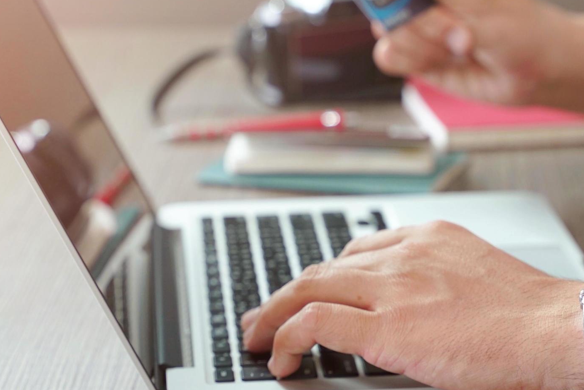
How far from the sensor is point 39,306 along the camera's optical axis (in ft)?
2.44

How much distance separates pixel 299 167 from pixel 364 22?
0.26 metres

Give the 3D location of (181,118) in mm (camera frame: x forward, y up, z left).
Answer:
(1102, 85, 121)

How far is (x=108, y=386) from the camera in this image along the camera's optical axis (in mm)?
643

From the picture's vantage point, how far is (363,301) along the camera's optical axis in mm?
623

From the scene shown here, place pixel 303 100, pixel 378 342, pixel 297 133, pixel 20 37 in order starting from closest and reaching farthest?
pixel 378 342 → pixel 20 37 → pixel 297 133 → pixel 303 100

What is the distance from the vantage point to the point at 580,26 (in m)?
0.97

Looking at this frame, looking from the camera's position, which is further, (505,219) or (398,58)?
(398,58)

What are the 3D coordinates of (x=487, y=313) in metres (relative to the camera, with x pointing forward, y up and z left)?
(0.61, -0.07, -0.12)

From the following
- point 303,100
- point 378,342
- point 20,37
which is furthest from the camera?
point 303,100

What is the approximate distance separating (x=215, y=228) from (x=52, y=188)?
0.20 metres

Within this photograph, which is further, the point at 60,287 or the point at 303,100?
the point at 303,100

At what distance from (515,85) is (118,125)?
1.38 feet

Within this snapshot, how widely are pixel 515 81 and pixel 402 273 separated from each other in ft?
1.34

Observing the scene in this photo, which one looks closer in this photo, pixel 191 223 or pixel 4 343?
pixel 4 343

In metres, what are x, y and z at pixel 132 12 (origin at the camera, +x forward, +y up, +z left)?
(2.03, 0.37, 0.32)

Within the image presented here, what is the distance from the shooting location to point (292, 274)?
0.73 m

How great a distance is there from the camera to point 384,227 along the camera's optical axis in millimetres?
818

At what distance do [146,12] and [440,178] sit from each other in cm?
124

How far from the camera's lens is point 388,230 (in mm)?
705

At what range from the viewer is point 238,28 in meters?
1.17

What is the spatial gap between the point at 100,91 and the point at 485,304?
2.18 ft

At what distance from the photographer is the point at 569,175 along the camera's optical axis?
948mm
